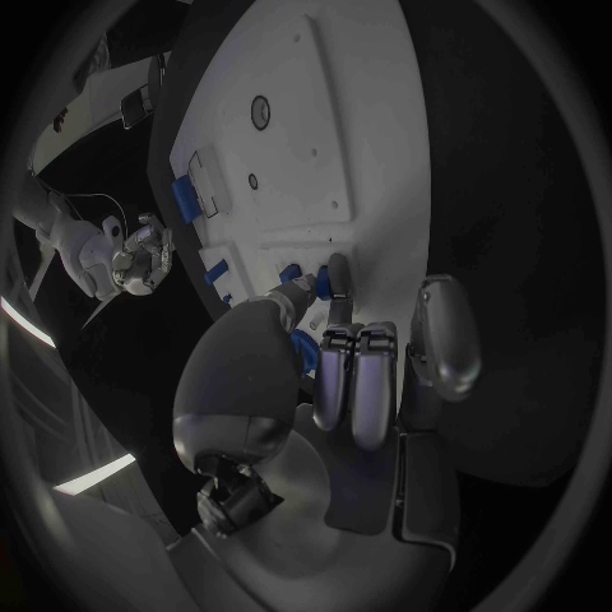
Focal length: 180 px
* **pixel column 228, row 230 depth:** 220 mm
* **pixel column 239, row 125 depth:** 110 mm
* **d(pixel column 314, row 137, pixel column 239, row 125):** 79 mm
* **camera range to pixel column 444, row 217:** 77 mm
